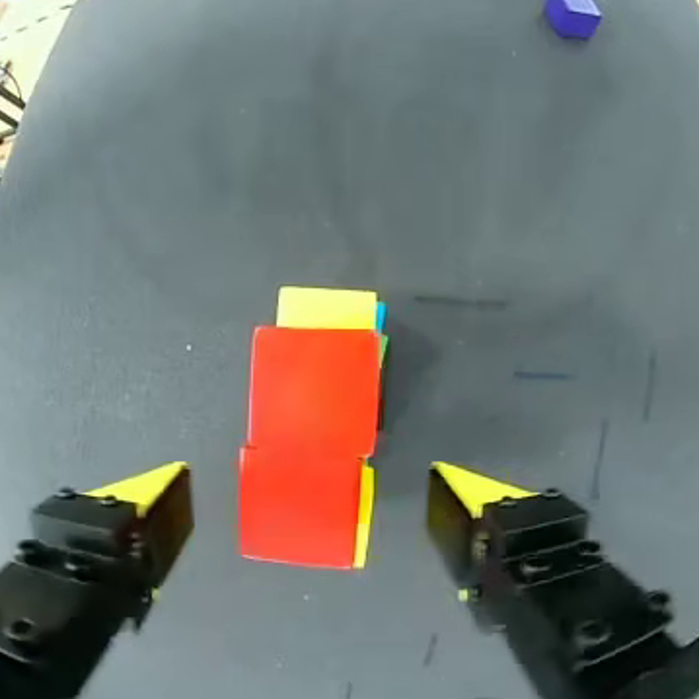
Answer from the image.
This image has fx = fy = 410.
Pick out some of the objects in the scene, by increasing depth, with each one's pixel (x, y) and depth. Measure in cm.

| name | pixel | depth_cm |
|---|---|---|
| yellow block | [472, 489] | 8.8 |
| red block | [296, 507] | 9.2 |
| red block | [310, 390] | 9.5 |
| yellow block | [298, 306] | 12.7 |

